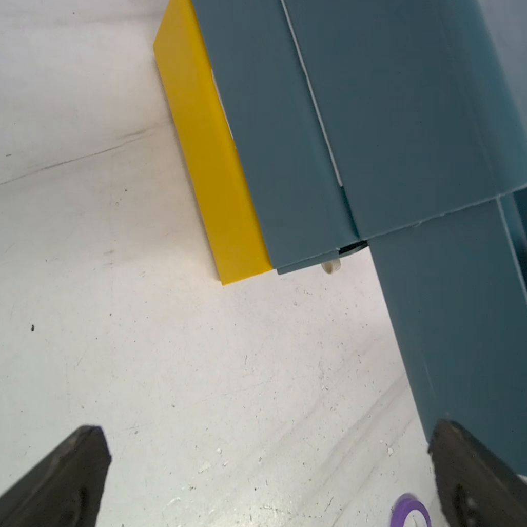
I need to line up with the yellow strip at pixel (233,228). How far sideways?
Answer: 0.6 inches to the left
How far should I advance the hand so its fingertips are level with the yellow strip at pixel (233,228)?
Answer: 6.3 inches
